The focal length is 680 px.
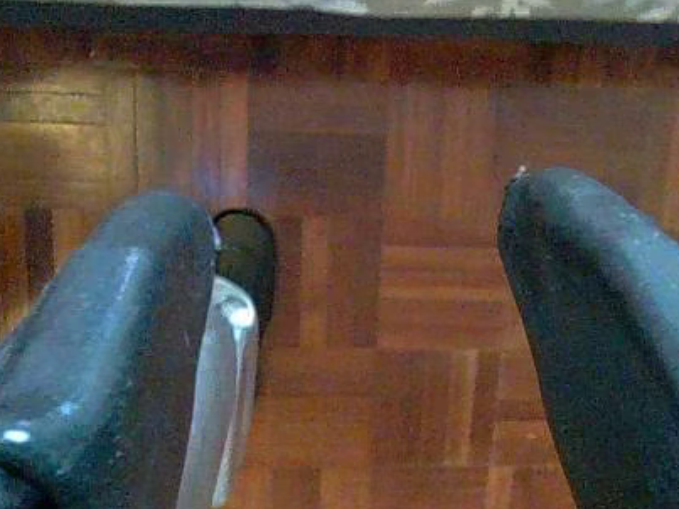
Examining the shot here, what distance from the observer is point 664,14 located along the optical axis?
608 mm

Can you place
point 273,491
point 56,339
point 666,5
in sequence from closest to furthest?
point 56,339 → point 666,5 → point 273,491

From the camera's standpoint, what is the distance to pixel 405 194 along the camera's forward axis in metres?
0.669

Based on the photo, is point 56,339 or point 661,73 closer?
point 56,339

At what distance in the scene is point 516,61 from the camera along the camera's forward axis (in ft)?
2.108

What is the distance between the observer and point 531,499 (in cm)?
73.8

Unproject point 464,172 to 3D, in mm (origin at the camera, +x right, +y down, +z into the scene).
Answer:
(122, -80, 667)

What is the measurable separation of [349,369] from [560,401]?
24.38 inches

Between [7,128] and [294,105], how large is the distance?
264mm

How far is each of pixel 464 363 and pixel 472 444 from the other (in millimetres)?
95

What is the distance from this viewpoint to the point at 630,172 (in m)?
0.680

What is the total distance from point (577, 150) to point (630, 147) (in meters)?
0.055

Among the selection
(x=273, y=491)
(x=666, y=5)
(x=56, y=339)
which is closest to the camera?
(x=56, y=339)

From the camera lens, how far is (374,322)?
0.687 m

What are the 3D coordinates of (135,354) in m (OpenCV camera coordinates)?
(-0.019, 0.009, 0.063)

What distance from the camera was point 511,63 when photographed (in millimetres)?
643

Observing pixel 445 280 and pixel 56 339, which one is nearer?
pixel 56 339

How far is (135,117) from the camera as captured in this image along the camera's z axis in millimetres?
635

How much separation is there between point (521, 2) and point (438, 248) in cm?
23.7

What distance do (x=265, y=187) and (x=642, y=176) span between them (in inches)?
15.02

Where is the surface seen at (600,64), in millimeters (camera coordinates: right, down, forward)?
(249, -181, 647)

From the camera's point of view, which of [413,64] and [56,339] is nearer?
[56,339]

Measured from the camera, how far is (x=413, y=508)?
2.396 ft
